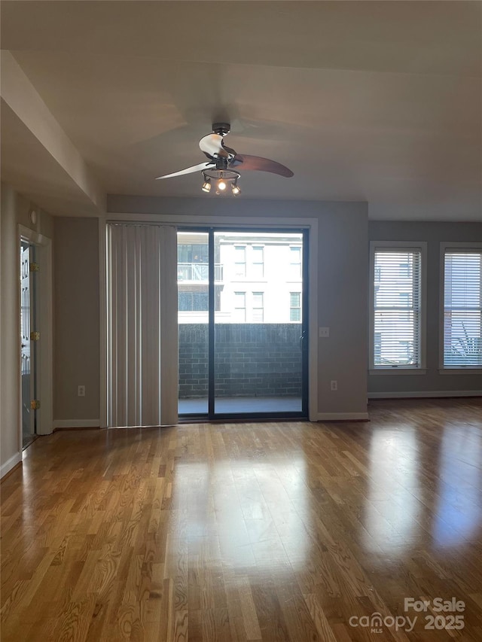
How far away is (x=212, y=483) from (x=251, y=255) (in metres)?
2.98

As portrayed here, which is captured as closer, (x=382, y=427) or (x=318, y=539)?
(x=318, y=539)

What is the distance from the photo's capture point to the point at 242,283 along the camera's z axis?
5695 millimetres

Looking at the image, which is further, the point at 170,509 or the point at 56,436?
the point at 56,436

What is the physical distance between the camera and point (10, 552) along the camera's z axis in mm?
2539

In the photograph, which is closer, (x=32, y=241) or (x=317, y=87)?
(x=317, y=87)

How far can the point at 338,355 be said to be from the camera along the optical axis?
18.5 feet

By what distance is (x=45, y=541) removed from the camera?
2662 mm

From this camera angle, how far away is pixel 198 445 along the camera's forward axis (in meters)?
4.57

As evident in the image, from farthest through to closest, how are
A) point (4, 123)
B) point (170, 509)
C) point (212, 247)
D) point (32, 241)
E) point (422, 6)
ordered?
point (212, 247) > point (32, 241) > point (170, 509) > point (4, 123) > point (422, 6)

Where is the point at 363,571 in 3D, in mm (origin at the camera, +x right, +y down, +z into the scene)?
(605, 1240, 2348)

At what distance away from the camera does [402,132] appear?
3410 millimetres

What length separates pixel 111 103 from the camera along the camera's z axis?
9.50 ft

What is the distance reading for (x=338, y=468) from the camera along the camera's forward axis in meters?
3.89

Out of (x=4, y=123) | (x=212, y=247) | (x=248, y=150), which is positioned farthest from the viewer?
(x=212, y=247)

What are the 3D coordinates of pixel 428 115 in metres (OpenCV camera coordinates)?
(1.22, -1.34, 3.09)

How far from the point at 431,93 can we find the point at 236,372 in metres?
3.75

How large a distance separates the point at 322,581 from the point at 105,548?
1.18 m

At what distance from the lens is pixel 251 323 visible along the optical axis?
5727mm

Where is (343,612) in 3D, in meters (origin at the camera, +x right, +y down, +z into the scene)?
(0.44, 1.25, 2.03)

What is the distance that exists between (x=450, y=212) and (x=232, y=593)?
5.80 m

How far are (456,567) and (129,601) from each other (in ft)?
5.27

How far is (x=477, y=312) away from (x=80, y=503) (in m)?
6.39
